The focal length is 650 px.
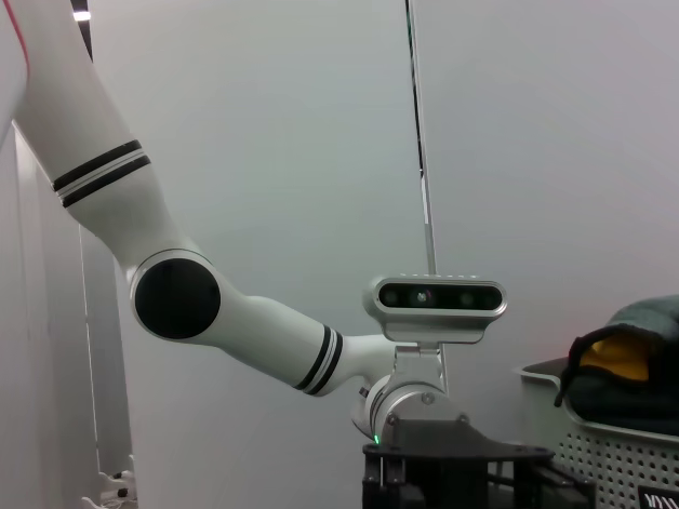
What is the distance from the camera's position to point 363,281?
75.0cm

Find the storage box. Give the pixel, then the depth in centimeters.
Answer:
[608,447], 53.1 centimeters

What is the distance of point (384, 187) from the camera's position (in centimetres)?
74.5

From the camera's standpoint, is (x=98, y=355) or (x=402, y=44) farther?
(x=98, y=355)

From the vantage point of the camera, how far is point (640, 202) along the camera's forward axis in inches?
26.89

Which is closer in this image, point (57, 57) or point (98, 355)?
point (57, 57)

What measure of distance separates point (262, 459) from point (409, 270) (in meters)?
0.278

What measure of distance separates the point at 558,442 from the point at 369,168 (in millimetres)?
352

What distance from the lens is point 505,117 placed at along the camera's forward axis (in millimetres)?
718

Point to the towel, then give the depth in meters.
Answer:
[620, 356], 0.554 meters

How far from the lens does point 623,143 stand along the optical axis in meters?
0.688

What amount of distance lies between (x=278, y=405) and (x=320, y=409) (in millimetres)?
50

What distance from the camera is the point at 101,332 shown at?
2.656 meters

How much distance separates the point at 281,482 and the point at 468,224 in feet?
1.201

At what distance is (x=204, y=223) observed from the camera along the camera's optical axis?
30.57 inches

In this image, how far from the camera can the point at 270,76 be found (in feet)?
2.503

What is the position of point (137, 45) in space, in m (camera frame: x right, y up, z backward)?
(-0.239, 0.248, -0.787)

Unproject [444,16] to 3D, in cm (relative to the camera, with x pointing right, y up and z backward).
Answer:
(11.6, 26.3, -72.8)

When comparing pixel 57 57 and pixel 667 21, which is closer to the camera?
pixel 57 57
